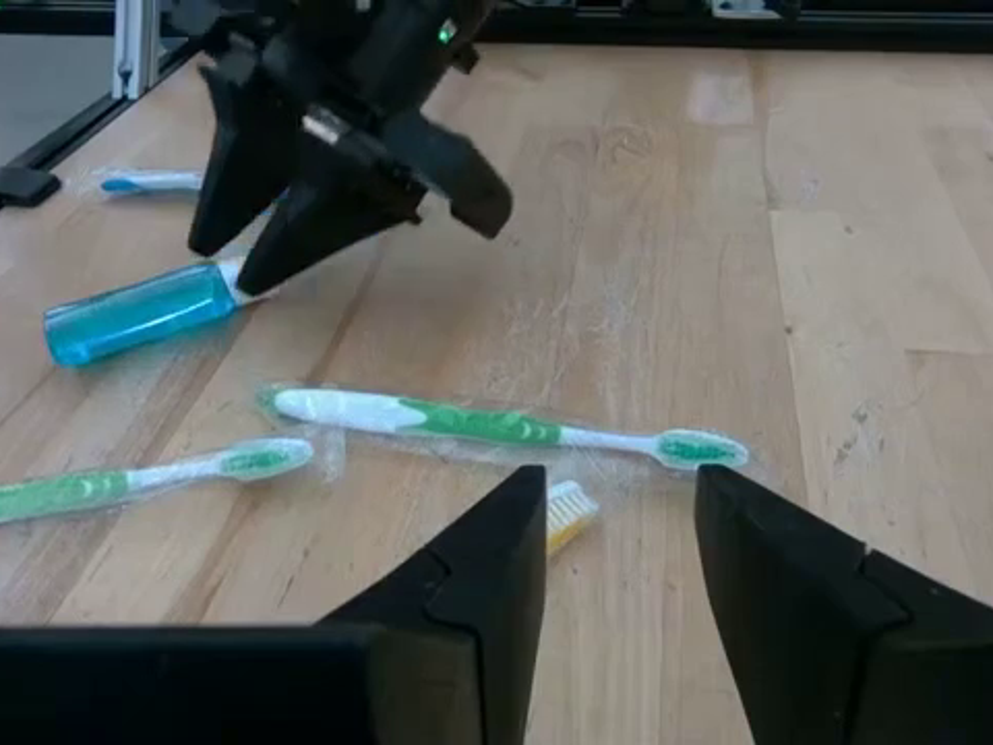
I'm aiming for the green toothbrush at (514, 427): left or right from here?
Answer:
I'd say left.
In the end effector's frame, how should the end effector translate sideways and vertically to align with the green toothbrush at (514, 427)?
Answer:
It's 1.0 inches left and 1.9 inches down in the gripper's frame.
